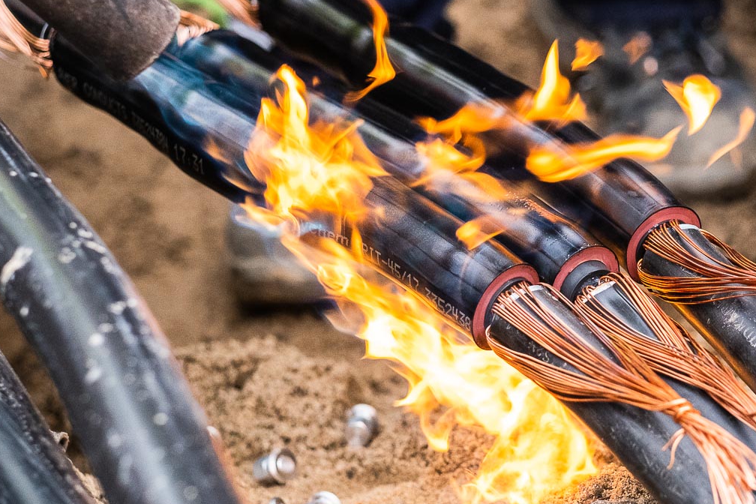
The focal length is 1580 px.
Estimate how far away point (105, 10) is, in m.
0.833
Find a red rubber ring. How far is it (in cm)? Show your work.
Position in the image: (493, 295)
Endpoints: (471, 334), (523, 265)
Apparent size = sqrt((523 - 471)^2 + (334 - 265)^2) = 86 px
True size: about 4.3 cm
Distance from the camera = focal length * true size / apparent size = 1580 * 4.3 / 86 = 79.0 cm
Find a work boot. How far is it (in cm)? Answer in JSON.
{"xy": [652, 103], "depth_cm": 128.0}
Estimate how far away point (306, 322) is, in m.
1.188
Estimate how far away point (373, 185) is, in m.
0.830
